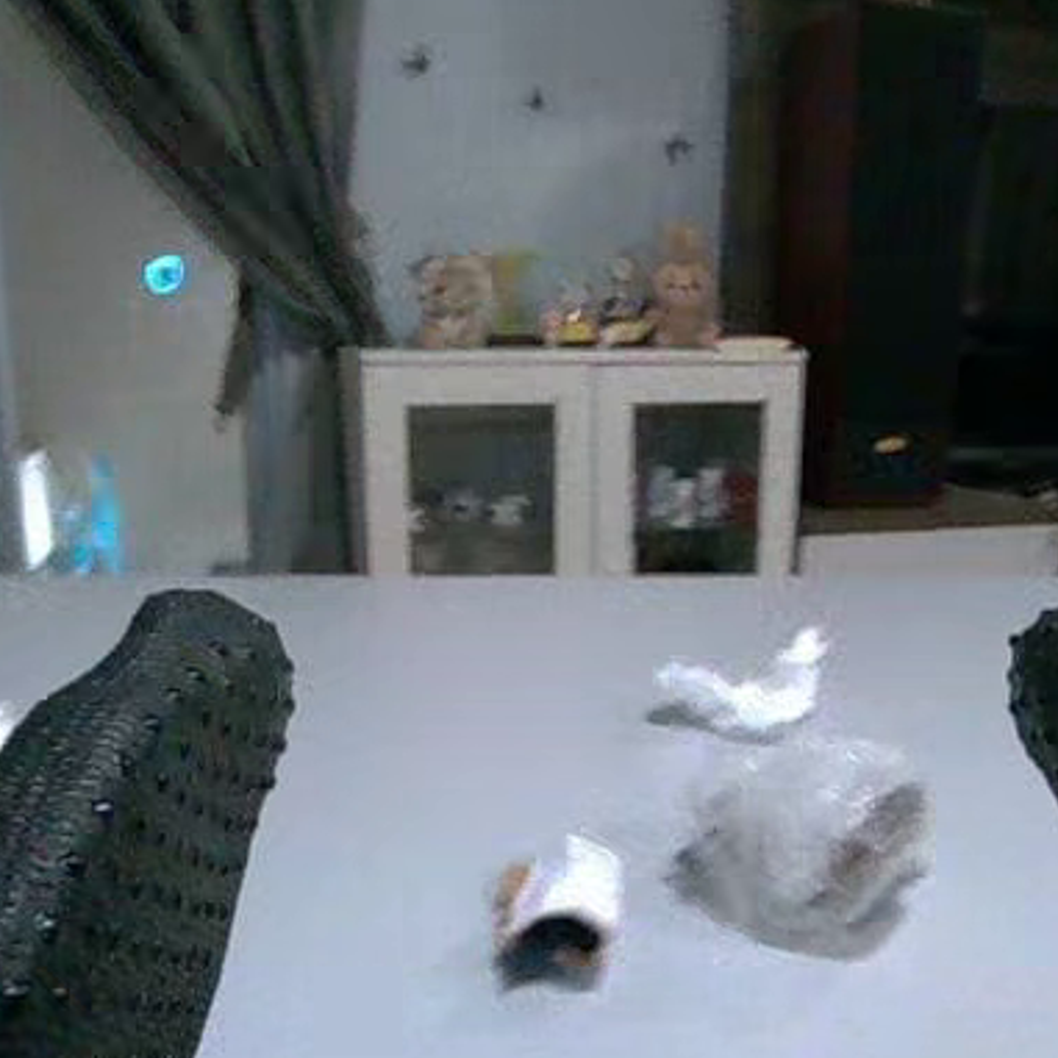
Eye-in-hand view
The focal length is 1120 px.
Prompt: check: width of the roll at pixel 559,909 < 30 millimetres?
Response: Nope.

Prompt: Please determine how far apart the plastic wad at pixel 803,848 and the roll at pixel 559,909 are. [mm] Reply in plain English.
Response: I'd say 89 millimetres.

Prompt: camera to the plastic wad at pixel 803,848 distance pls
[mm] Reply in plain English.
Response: 393 millimetres from the camera.

